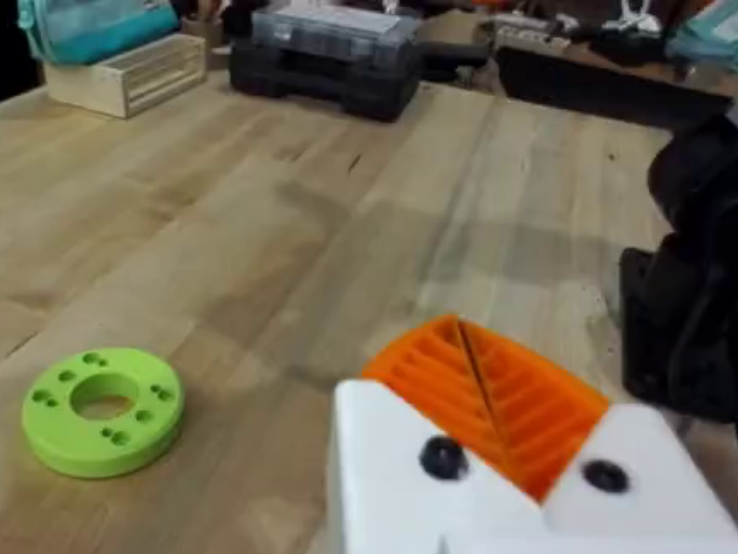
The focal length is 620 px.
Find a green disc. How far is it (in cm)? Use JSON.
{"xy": [89, 447], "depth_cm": 32.7}
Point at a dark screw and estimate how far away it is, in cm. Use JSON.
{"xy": [441, 452], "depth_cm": 11.5}
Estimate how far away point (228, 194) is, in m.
0.61
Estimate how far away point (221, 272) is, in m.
0.50
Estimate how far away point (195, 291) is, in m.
0.48
